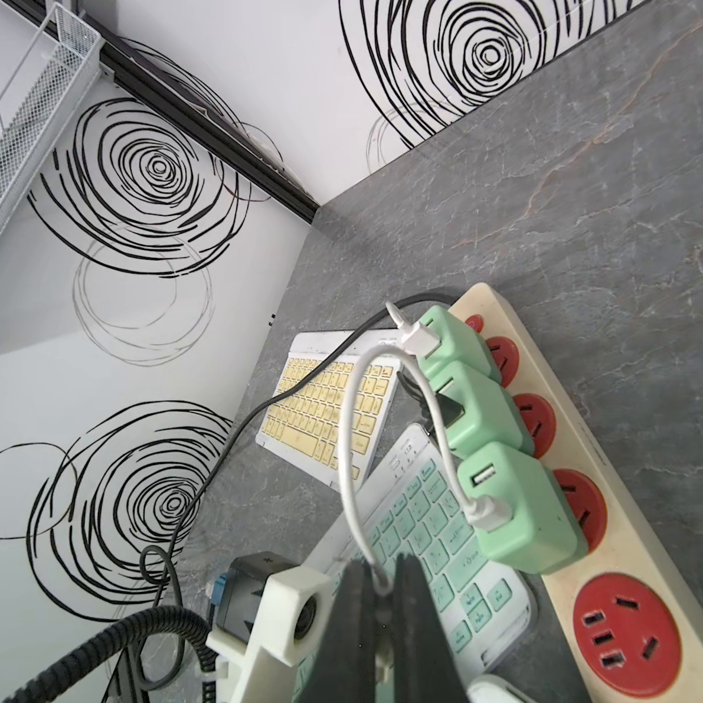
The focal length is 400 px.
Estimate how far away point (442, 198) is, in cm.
42.1
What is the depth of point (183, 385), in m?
0.653
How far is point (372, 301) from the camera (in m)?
0.449
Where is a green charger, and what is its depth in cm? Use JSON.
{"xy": [538, 542], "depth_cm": 14.3}
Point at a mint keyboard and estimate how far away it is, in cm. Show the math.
Position in the image: (415, 522)
Opposite edges: (380, 463), (504, 653)
Span in pixels = sqrt((504 - 380)^2 + (653 - 463)^2) = 227 px
Actual span: about 14.6 cm
Depth = focal length * actual span / span in pixels = 400 * 14.6 / 227 = 25.7 cm
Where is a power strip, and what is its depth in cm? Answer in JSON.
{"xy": [651, 655], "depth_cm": 14.0}
